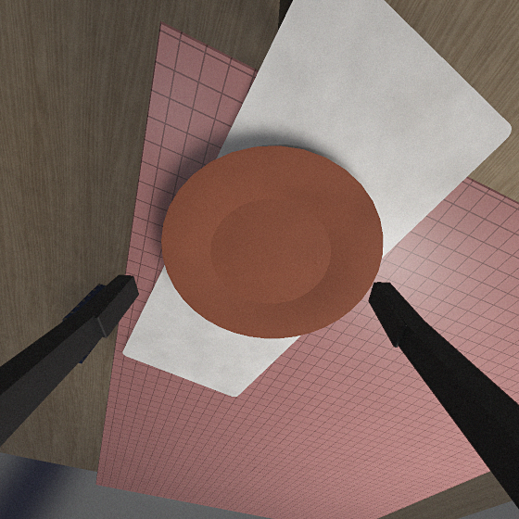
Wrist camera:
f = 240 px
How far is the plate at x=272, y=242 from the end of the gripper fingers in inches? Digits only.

7.9

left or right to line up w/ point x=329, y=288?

right

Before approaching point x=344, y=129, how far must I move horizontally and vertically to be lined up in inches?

3.2 to the right, 2.2 up

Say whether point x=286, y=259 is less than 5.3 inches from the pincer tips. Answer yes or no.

no

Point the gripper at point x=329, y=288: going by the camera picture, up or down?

down

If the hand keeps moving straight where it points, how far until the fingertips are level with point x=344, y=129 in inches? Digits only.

7.4

